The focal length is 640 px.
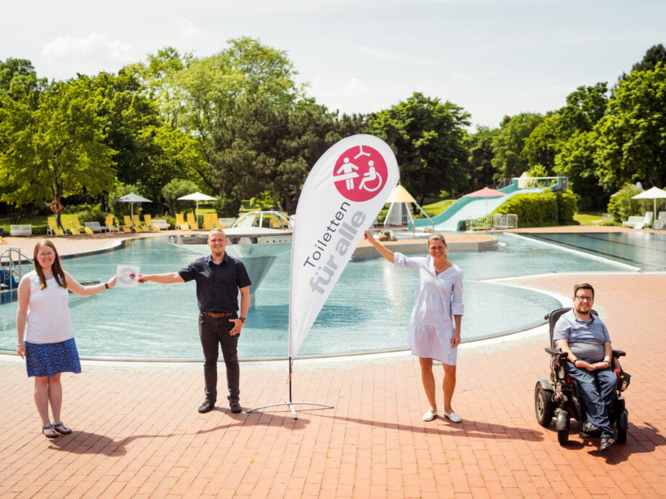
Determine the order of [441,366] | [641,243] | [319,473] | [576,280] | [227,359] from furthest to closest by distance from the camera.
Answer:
[641,243] → [576,280] → [441,366] → [227,359] → [319,473]

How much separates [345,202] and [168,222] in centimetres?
4266

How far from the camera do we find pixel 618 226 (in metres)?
43.9

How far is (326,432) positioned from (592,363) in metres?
2.38

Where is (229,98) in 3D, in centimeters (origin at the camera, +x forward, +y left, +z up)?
(5615, 909, 1328)

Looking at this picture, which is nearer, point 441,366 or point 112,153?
point 441,366

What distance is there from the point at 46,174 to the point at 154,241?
8.30m

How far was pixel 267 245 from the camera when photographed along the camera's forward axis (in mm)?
13197

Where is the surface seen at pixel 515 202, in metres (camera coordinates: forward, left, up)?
(42.95, -12.26, 3.19)

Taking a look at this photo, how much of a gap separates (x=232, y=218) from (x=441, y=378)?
42.5 meters

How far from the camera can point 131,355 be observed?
945 centimetres

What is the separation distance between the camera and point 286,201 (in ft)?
158

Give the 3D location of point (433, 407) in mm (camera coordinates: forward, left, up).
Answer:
(5979, -937, -1477)

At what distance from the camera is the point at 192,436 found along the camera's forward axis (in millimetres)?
5600

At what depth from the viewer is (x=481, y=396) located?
6721 millimetres

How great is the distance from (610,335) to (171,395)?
652 cm

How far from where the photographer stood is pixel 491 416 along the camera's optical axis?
606cm

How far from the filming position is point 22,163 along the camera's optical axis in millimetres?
35966

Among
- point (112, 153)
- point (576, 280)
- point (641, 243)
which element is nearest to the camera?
point (576, 280)

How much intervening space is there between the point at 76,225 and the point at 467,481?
125 feet

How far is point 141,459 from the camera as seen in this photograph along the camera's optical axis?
5112mm

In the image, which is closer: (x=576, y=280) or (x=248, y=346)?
(x=248, y=346)

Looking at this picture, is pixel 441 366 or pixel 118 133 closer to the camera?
pixel 441 366
